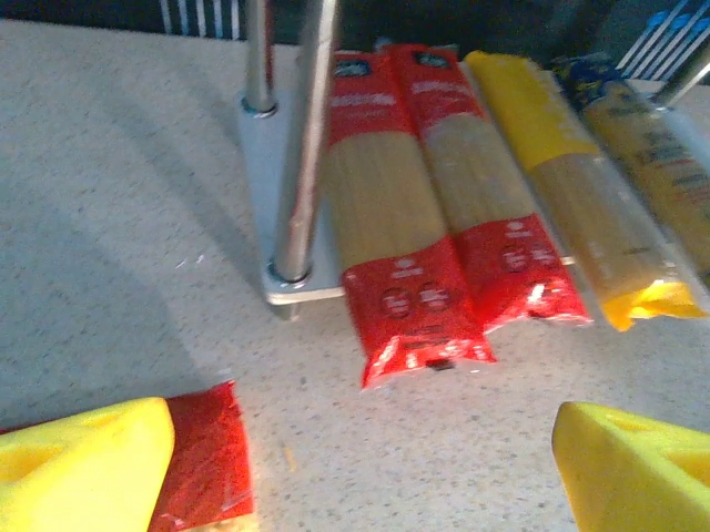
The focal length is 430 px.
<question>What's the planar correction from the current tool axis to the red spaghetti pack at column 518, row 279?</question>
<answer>The gripper should go 10.4cm right and 6.6cm down.</answer>
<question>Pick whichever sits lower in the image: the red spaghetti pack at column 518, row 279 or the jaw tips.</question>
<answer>The jaw tips are lower in the image.</answer>
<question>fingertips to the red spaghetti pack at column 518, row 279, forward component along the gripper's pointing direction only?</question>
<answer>Approximately 18.5cm.</answer>
